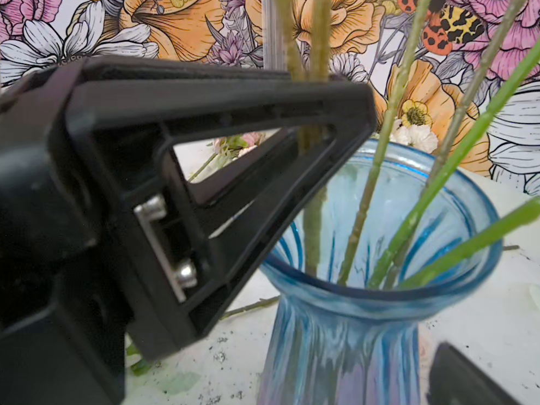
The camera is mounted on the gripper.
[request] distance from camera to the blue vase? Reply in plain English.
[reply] 0.153 m from the camera.
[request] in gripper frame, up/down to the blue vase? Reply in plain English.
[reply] I'd say 0.065 m down.
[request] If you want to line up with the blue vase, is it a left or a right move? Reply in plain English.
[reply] Easy: right.
